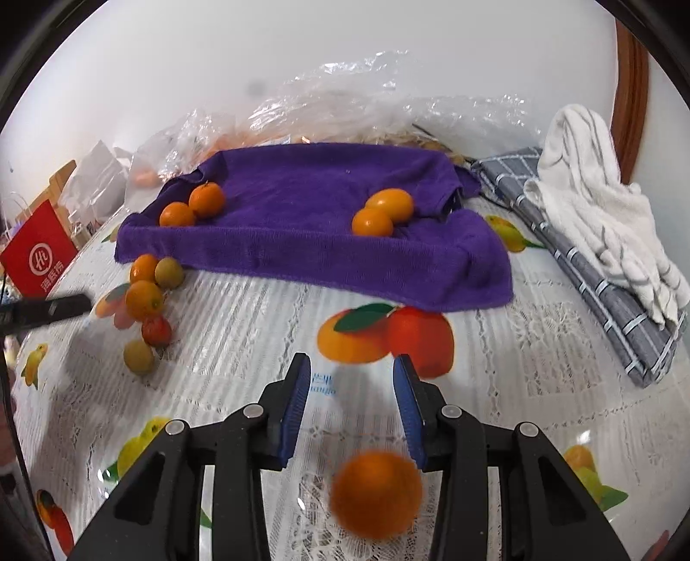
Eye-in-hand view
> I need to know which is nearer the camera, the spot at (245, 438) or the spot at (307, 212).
The spot at (245, 438)
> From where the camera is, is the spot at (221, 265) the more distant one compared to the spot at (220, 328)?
Yes
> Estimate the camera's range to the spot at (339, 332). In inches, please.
6.4 inches
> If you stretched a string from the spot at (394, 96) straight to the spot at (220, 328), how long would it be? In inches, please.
14.4 inches
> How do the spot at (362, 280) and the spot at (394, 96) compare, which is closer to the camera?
The spot at (362, 280)
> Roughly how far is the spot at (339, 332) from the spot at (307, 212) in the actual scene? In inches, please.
5.5 inches
